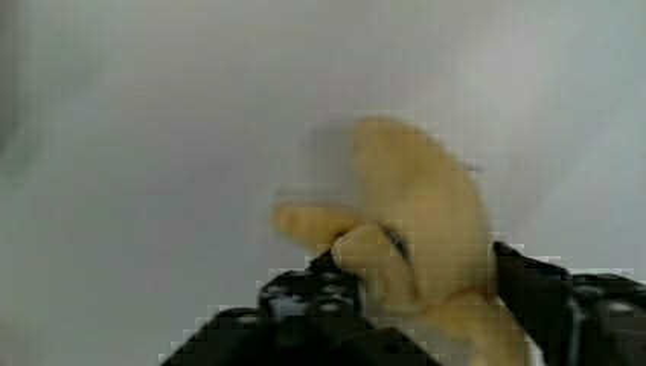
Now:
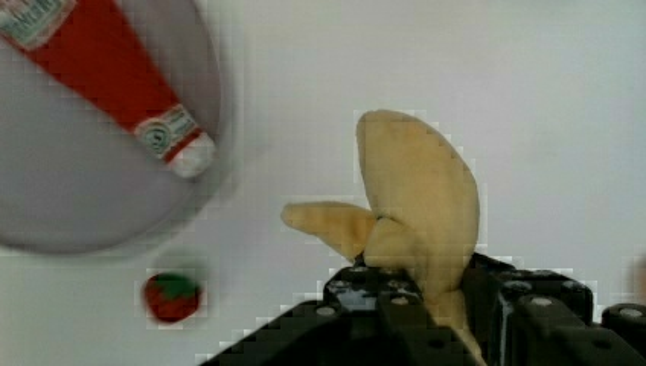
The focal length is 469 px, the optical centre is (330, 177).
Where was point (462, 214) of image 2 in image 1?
moved
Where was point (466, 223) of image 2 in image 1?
moved
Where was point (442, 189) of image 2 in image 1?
moved
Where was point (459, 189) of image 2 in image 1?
moved
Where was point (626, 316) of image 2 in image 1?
on the gripper
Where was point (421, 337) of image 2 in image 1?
on the gripper
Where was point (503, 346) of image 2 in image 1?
on the gripper
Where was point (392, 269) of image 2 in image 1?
on the gripper
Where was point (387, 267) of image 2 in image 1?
on the gripper
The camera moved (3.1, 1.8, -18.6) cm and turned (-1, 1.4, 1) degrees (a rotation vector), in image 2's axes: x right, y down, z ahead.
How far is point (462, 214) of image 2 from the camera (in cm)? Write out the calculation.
In image 1: it moved, so can't triangulate
Estimated depth ≈ 15.7 cm
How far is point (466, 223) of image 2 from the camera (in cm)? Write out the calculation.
In image 1: it moved, so can't triangulate
Estimated depth ≈ 15.7 cm
